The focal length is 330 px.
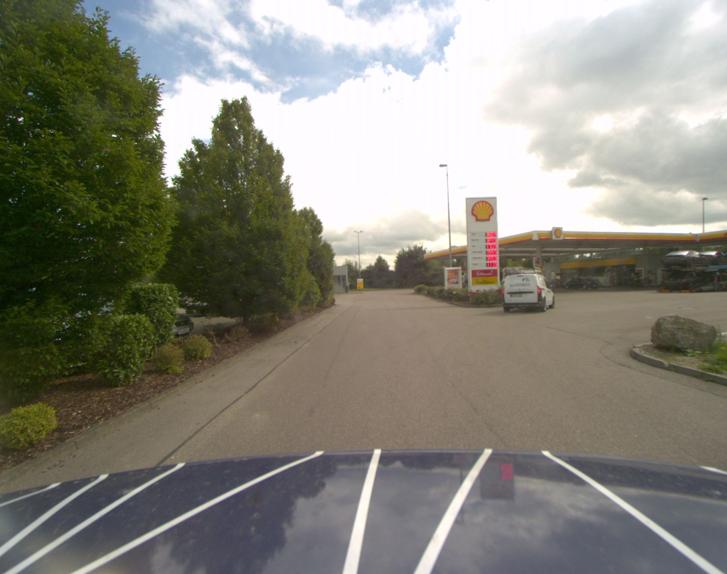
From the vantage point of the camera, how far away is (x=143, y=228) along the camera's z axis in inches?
141

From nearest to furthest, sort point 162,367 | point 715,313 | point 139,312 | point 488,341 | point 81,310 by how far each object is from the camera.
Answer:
point 81,310, point 162,367, point 139,312, point 488,341, point 715,313

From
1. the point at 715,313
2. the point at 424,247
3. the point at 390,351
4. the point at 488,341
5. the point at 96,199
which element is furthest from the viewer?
the point at 424,247

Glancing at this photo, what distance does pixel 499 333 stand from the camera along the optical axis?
10025 millimetres

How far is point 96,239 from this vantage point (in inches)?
121

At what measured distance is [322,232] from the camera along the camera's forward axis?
63.6 feet

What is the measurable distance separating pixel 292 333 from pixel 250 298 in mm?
2986

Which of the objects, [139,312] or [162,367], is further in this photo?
[139,312]

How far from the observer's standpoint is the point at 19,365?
3622mm

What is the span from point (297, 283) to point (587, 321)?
10.5 meters

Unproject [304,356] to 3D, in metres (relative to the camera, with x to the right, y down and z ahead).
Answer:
(-1.36, 1.62, 7.76)

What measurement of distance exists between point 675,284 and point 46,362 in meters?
36.9

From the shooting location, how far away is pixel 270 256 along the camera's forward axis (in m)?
8.56

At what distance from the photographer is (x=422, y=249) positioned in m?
71.3

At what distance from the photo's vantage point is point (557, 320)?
12101mm

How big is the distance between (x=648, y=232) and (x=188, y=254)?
136ft

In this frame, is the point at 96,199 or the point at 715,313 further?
the point at 715,313

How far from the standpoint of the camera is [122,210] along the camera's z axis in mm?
3487

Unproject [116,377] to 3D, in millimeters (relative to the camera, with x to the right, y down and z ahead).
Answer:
(-3459, 1266, 4784)

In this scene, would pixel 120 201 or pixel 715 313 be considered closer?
pixel 120 201

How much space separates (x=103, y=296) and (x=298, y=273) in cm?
620

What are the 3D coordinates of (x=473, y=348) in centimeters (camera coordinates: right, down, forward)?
(273, 150, 792)

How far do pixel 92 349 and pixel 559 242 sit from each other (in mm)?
37270
